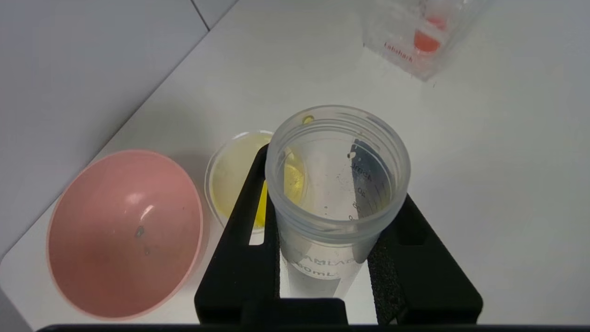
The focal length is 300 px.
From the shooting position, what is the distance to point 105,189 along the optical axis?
305mm

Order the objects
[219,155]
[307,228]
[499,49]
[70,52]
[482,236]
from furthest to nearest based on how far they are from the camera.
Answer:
[499,49]
[482,236]
[70,52]
[219,155]
[307,228]

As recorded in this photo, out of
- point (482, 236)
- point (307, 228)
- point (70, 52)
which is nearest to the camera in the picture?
point (307, 228)

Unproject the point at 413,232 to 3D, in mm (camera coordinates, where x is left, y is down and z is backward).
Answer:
(-33, 18, -84)

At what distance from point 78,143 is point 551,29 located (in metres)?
0.55

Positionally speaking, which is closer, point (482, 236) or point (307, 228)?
point (307, 228)

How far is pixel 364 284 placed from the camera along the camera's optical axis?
0.31 meters

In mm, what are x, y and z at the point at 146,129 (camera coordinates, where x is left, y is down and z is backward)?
(185, -45, -372)

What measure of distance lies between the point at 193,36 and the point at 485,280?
16.67 inches

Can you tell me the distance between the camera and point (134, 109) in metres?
0.37

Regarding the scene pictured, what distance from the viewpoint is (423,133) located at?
1.096ft

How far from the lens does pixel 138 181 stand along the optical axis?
321 mm

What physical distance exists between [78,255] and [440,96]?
412 mm

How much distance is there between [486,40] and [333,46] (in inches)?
6.94

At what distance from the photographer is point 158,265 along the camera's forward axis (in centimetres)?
32.1

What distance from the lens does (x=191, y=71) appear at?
38.4 cm

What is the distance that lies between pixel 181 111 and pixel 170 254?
0.564 feet

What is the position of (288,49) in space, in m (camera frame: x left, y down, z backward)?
(0.008, -0.146, -0.376)

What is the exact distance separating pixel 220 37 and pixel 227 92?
0.263 ft

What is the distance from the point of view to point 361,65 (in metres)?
0.36

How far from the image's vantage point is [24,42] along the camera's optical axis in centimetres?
23.6

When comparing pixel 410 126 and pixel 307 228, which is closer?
pixel 307 228

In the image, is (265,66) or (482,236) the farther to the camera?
(265,66)
